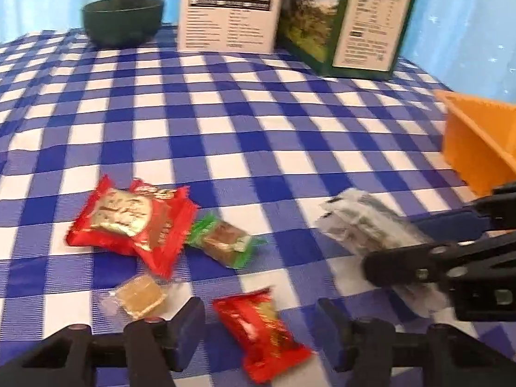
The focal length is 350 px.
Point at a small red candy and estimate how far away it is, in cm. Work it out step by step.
Pixel: (251, 319)
Endpoints: (240, 294), (284, 371)
Span in the image = √((284 − 240)² + (371 − 294)²) = 89 px
True span ≈ 4.3 cm
Distance = focal length × true span / span in the image = 350 × 4.3 / 89 = 16.9 cm
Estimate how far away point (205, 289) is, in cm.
18.5
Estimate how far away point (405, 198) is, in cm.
26.9
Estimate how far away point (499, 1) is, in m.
0.57
